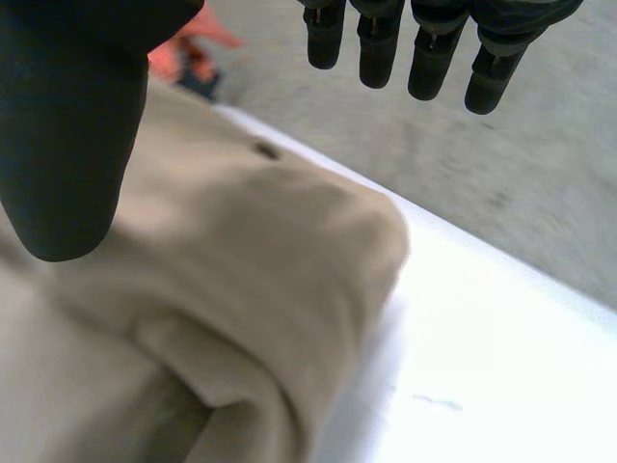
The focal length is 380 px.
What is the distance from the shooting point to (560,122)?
57.9 centimetres

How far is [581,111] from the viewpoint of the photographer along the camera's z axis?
564 millimetres

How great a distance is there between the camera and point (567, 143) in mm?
579

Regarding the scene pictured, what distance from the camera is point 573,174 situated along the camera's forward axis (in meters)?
0.582

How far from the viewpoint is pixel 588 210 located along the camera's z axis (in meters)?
0.581

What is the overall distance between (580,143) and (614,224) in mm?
132

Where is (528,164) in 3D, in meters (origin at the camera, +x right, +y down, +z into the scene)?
(0.361, -0.103, 0.608)

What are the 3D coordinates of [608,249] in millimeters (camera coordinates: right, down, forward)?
(465, 32, 575)

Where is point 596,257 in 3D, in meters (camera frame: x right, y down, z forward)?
(0.453, 0.045, 0.585)

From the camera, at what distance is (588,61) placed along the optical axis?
1.806 feet

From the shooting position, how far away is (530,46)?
0.579m

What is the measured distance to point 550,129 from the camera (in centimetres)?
58.6

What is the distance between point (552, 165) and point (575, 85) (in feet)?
0.392

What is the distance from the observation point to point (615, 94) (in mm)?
543
